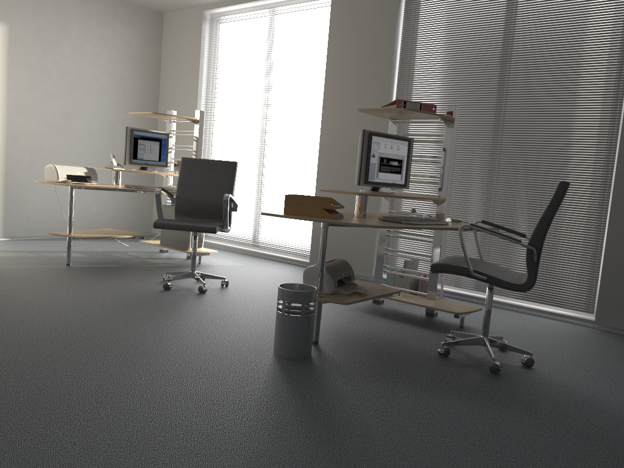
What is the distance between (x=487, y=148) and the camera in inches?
185

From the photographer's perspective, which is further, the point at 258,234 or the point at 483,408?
the point at 258,234

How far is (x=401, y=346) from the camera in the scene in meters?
3.24

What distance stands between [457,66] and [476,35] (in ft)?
0.98

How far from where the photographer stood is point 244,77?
6620 mm

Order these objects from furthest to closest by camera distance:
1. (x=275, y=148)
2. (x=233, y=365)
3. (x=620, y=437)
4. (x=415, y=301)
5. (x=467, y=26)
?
(x=275, y=148) → (x=467, y=26) → (x=415, y=301) → (x=233, y=365) → (x=620, y=437)

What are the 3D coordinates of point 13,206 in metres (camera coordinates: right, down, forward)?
(-3.34, -0.31, 6.04)

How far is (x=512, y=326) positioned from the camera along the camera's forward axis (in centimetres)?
397

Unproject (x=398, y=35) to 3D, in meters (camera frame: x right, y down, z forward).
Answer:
(0.82, -1.90, 5.17)

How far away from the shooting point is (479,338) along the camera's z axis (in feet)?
10.3

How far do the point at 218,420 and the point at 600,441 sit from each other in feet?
5.01

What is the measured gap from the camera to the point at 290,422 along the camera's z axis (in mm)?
2108

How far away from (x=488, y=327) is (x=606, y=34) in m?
2.59

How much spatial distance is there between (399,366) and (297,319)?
60 cm

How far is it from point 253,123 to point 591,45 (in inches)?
147

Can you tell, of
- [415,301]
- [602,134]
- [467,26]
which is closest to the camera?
[415,301]

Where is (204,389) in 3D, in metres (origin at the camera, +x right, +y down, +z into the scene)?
(-0.47, 0.68, 2.36)

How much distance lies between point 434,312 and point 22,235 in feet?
15.6

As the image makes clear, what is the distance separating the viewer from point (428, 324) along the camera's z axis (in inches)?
150

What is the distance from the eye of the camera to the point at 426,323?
3.85 meters

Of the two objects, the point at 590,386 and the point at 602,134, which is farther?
the point at 602,134

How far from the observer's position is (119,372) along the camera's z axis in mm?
2474

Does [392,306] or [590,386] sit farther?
[392,306]
